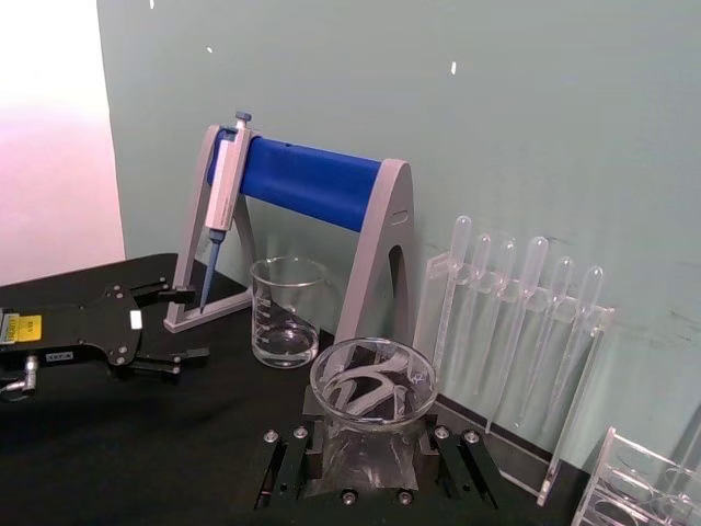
Tell me the distance from the camera to pixel (254, 493).
4.7 inches

In this picture, how far from the camera is pixel (631, 510)?
14.6 inches

From where this photo was taken, how far away is pixel (84, 198)?
37.5 inches

How far does the camera sit from pixel (382, 287)?
21.3 inches

